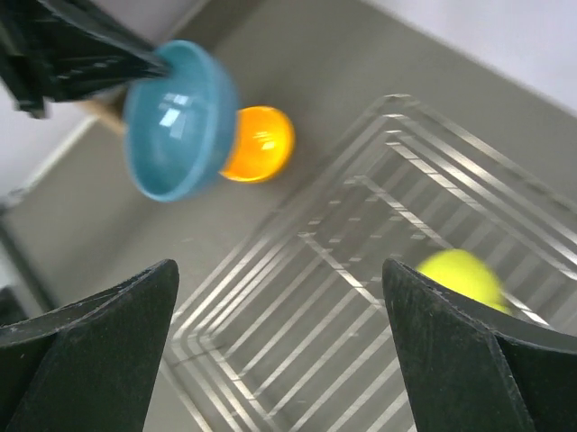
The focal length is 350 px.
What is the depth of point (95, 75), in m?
0.25
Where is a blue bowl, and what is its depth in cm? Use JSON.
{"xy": [178, 114], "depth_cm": 29.3}
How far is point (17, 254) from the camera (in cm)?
62.2
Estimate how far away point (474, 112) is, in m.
0.48
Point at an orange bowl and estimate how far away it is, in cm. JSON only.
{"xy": [263, 148], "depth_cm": 52.4}
